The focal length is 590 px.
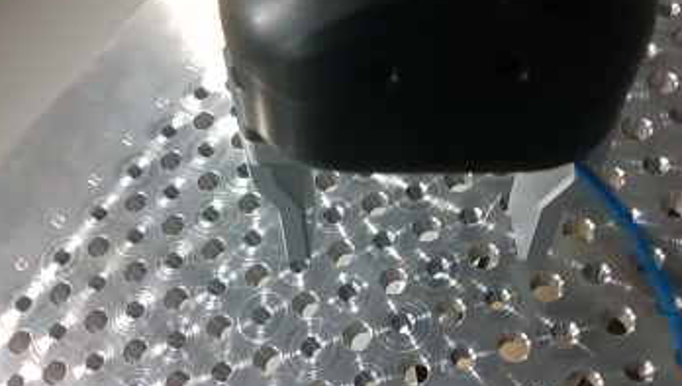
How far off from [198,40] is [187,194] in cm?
7.5

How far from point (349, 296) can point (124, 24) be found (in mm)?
175

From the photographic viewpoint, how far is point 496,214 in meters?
0.184

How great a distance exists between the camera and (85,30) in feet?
0.932

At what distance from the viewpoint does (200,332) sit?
0.191 meters

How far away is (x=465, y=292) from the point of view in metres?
0.174

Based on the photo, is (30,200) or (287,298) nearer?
(287,298)

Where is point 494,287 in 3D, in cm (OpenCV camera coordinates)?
(4.5, 2.8, 17.3)

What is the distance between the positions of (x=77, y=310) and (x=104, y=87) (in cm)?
10.0

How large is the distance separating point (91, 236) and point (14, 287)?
0.106ft

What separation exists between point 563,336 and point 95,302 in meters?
0.153

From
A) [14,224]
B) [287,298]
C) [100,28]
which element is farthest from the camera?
[100,28]

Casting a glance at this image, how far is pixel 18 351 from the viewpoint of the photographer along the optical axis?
20.6 cm

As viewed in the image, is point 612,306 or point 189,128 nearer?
point 612,306

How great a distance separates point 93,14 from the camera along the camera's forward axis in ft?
0.946

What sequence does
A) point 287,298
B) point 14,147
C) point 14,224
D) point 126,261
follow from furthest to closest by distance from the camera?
point 14,147, point 14,224, point 126,261, point 287,298

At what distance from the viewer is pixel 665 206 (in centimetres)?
17.1

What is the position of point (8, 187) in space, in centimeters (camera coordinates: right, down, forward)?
(-13.3, -0.2, 24.6)

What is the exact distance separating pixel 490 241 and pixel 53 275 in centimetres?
15.4

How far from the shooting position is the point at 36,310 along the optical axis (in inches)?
8.39

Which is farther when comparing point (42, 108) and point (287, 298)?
point (42, 108)

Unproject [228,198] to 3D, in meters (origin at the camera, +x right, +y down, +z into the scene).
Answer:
(-0.040, 0.002, 0.215)

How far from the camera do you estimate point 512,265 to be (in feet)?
0.572
